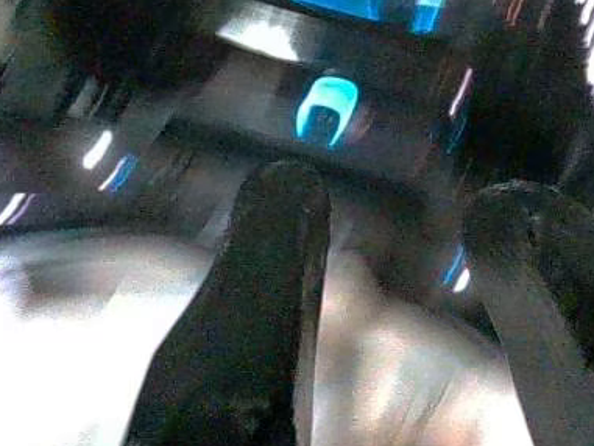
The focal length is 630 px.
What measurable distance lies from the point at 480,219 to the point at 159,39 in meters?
0.390

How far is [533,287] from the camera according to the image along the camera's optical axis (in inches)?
2.95

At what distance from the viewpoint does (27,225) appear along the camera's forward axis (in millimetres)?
410

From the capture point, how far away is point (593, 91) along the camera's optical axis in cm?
40.5

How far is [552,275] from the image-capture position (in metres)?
0.072

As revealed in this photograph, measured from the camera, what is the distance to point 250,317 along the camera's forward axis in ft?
0.213

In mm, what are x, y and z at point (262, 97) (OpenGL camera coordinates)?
(-24, 89, -443)

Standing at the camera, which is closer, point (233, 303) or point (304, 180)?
point (233, 303)

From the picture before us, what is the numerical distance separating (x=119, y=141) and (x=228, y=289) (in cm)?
40.1

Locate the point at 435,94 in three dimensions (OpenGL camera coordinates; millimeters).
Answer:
(97, 90, -429)

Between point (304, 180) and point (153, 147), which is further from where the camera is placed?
point (153, 147)

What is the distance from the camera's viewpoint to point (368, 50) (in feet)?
1.440

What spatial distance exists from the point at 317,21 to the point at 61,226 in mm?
221

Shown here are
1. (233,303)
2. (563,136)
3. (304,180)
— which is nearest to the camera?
(233,303)

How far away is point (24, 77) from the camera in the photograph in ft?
1.443

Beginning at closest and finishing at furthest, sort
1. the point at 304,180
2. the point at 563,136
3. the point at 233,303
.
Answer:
1. the point at 233,303
2. the point at 304,180
3. the point at 563,136

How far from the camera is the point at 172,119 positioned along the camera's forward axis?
1.463 feet

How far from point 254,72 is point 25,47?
156 mm

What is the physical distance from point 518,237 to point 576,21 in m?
0.385

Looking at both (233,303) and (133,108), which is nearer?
(233,303)

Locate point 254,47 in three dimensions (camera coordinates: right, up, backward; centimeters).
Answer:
(-3.0, 12.4, -44.3)

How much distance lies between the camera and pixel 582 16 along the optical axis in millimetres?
402

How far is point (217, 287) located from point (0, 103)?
0.424 m
